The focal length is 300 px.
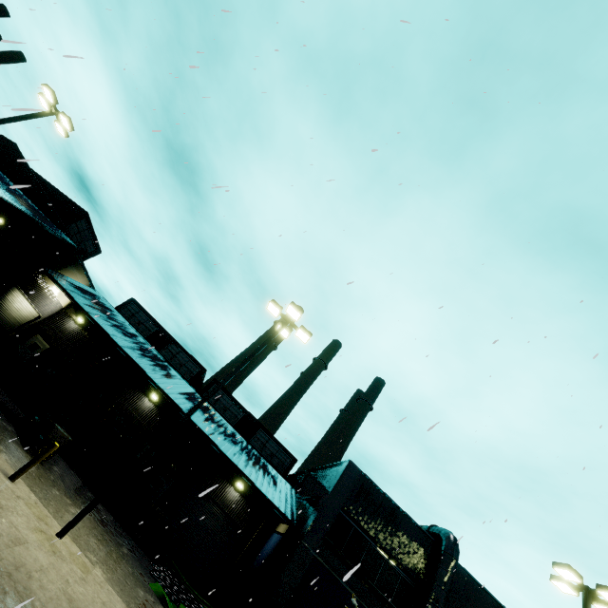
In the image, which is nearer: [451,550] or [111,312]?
[451,550]

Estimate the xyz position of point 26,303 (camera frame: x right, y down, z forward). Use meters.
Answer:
(-20.75, -0.04, 22.70)

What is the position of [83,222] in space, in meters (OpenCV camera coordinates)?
(-18.35, -6.75, 25.25)

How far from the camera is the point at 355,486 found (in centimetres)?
1845

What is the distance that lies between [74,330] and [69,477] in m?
14.6

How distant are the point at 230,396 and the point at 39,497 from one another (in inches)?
774

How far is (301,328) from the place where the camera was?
13352 millimetres

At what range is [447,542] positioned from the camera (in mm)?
17516

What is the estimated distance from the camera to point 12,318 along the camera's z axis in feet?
74.5

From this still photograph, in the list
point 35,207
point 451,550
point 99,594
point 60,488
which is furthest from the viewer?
point 35,207

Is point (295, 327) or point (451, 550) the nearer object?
point (295, 327)

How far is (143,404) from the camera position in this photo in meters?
23.8

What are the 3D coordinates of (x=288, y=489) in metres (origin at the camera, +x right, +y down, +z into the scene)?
(-1.17, 13.81, 22.61)

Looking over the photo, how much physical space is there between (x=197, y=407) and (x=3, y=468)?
521 centimetres

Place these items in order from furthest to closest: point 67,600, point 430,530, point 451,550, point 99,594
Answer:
point 430,530, point 451,550, point 99,594, point 67,600

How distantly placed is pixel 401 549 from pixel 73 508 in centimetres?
1674

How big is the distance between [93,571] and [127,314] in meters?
25.7

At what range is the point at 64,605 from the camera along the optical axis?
5973mm

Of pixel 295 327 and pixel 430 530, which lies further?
pixel 430 530

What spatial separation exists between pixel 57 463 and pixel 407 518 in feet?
62.9

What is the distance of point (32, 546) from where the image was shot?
262 inches

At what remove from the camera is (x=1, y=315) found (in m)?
21.8

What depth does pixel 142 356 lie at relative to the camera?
2153cm
